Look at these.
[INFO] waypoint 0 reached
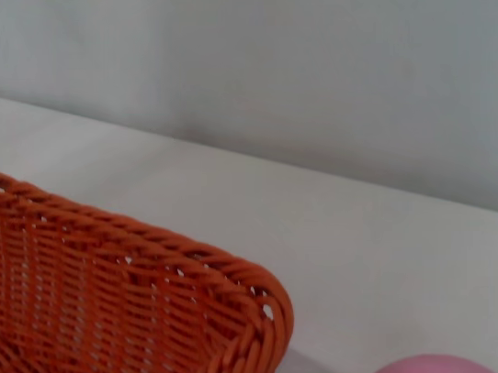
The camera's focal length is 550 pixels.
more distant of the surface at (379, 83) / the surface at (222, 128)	The surface at (222, 128)
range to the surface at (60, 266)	27.0 cm
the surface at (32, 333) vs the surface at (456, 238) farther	The surface at (456, 238)
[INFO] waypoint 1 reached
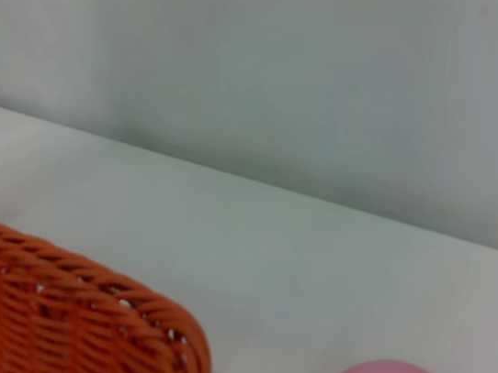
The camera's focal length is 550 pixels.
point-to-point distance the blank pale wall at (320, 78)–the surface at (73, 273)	21.8 cm
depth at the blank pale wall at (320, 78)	36.1 cm
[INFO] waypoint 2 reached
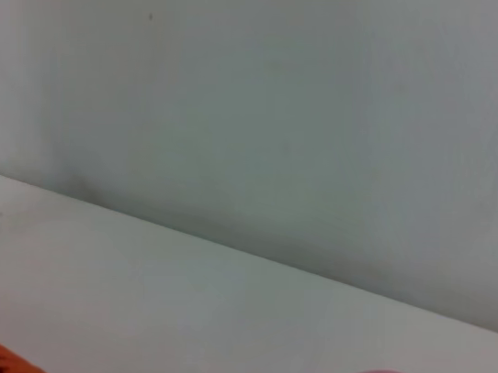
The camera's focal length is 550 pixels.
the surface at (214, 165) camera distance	40.1 cm
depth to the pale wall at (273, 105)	34.9 cm
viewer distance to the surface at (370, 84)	31.1 cm
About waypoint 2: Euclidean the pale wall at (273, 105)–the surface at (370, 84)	6.5 cm
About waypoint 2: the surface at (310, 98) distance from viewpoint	33.4 cm
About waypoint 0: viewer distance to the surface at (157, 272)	22.3 cm
